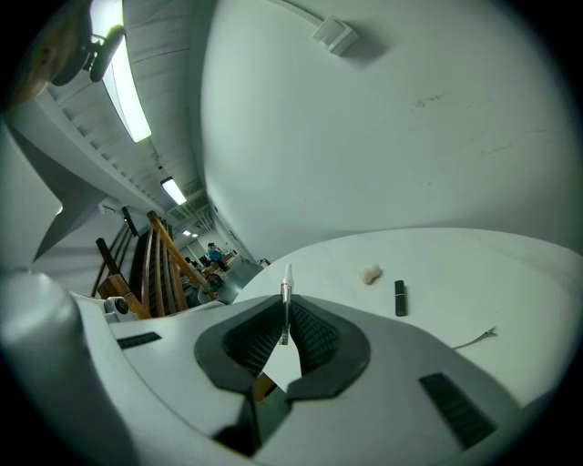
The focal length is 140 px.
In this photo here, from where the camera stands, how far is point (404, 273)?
26.4cm

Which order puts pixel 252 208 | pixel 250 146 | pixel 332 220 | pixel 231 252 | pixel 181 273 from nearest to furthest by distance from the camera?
pixel 332 220 → pixel 250 146 → pixel 252 208 → pixel 181 273 → pixel 231 252

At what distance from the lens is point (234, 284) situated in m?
3.245

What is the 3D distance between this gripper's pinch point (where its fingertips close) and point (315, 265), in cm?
45.8

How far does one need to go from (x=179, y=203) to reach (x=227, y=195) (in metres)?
1.767

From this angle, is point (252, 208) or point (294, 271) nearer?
point (294, 271)

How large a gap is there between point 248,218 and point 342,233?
1259 millimetres

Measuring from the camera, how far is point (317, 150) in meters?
0.467

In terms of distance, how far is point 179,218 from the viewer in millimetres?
3578

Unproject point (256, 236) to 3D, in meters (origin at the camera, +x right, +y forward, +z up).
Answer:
(-0.439, 1.802, -0.107)

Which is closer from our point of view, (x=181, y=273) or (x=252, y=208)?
(x=252, y=208)

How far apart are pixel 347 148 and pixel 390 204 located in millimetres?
226

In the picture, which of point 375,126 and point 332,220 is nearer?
point 375,126

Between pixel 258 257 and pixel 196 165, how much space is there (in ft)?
7.293

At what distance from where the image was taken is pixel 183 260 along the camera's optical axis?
230.4 centimetres

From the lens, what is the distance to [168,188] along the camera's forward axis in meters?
1.795

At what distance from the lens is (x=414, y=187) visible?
0.300 meters

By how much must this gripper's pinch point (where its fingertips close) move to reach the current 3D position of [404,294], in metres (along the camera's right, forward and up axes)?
(0.234, 0.105, -0.079)

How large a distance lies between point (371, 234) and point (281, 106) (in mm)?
609

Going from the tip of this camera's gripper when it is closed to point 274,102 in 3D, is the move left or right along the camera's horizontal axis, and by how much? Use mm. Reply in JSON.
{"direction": "left", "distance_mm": 53}

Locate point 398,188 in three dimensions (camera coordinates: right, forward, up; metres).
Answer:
(0.323, 0.338, 0.117)

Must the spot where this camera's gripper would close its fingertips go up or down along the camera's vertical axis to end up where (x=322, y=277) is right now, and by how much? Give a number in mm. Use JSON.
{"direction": "down", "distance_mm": 115}

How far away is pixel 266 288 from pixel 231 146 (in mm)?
999

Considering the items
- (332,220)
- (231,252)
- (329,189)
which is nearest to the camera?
(329,189)

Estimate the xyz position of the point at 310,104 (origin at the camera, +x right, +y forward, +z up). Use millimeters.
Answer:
(69, 365, 414)

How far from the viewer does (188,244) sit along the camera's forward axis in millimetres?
4236

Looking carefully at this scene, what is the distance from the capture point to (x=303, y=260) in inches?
24.96
